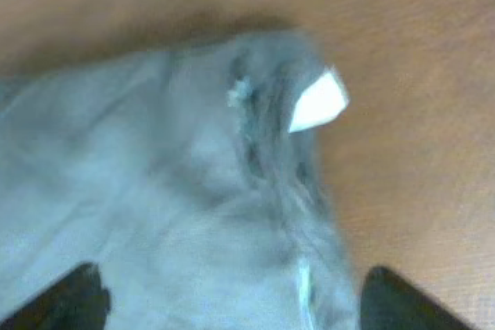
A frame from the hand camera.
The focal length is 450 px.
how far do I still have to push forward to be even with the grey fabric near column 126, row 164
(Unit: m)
0.175 meters
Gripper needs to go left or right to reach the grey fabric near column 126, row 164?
left
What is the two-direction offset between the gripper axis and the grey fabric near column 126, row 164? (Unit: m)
left: 0.067 meters, then down: 0.071 meters
